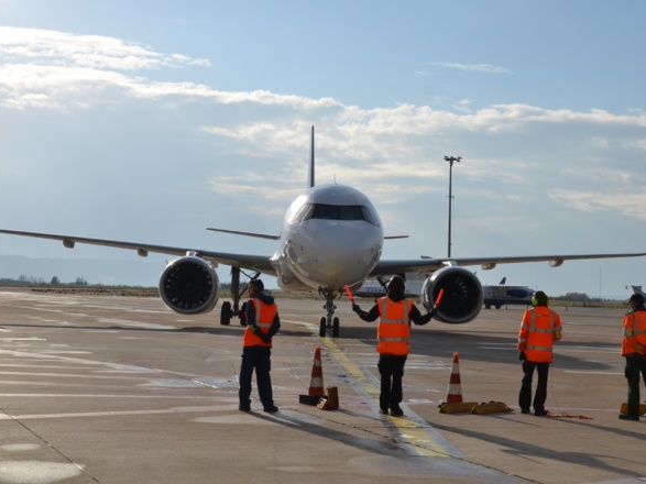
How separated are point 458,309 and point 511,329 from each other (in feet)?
33.6

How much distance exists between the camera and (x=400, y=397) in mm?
11442

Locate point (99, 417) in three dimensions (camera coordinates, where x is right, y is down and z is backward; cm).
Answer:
(-236, 186, -1039)

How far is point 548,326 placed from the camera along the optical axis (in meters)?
12.5

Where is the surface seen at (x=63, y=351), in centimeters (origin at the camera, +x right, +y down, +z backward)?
(-499, 211, -1892)

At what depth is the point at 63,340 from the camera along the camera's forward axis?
22112 mm

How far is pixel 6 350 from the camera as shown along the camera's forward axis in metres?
18.8

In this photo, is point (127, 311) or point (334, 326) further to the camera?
point (127, 311)

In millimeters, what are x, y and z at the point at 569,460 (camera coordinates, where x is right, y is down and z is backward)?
(2164, 1918, -8463)

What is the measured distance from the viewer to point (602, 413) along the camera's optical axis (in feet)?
39.5

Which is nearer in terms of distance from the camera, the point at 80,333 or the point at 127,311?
the point at 80,333

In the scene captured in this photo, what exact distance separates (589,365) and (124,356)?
907 cm

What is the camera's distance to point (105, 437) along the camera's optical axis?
29.9 ft

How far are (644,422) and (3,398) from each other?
24.7 ft

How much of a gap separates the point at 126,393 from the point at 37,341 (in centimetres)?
972

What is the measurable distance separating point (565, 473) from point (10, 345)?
48.3 ft

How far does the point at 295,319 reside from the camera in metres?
38.2

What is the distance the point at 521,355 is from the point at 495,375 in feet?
14.6

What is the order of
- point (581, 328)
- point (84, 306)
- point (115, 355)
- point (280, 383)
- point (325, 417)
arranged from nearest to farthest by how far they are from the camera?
point (325, 417) < point (280, 383) < point (115, 355) < point (581, 328) < point (84, 306)

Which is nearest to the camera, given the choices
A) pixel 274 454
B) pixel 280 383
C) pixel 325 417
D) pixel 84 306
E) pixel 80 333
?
pixel 274 454

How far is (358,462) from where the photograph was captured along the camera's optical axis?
814 centimetres

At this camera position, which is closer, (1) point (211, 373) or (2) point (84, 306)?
(1) point (211, 373)

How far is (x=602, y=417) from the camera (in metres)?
11.6
